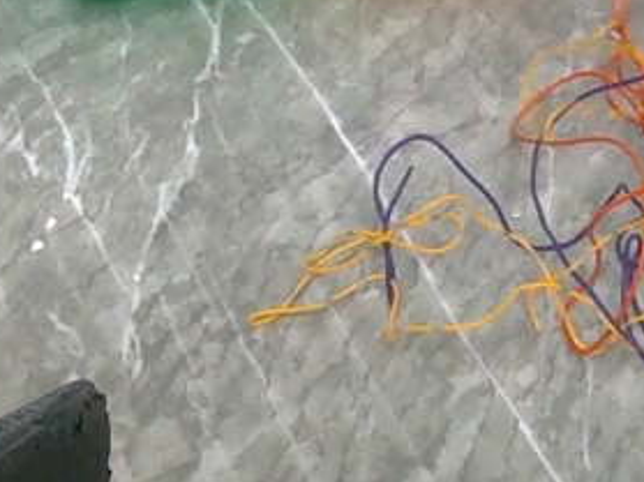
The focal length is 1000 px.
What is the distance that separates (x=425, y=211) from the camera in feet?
1.27

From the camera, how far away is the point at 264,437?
32.3cm

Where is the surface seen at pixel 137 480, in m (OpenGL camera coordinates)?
(-0.056, -0.074, -0.309)

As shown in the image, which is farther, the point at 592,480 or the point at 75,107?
the point at 75,107

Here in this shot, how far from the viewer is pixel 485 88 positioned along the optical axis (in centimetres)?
43.3

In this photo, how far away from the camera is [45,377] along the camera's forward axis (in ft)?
1.07

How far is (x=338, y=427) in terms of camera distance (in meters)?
0.33

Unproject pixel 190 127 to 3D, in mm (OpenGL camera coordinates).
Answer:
(-50, 43, -396)

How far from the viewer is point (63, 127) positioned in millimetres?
387

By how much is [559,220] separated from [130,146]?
169 mm

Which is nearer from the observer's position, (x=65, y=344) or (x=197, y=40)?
(x=65, y=344)

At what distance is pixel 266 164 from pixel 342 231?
41 millimetres

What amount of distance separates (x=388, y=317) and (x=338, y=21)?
15.2 centimetres

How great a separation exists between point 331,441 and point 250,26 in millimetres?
194

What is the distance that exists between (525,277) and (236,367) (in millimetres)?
116

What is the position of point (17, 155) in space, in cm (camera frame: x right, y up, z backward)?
(-10.9, 3.0, -37.7)

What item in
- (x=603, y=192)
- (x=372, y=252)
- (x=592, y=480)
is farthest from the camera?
(x=603, y=192)

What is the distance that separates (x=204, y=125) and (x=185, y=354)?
102mm

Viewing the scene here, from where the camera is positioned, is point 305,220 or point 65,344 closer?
point 65,344

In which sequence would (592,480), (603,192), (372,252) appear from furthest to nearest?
(603,192), (372,252), (592,480)

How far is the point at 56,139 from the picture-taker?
1.260 ft

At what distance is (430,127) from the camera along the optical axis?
415 millimetres

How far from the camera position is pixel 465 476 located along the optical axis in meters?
0.32
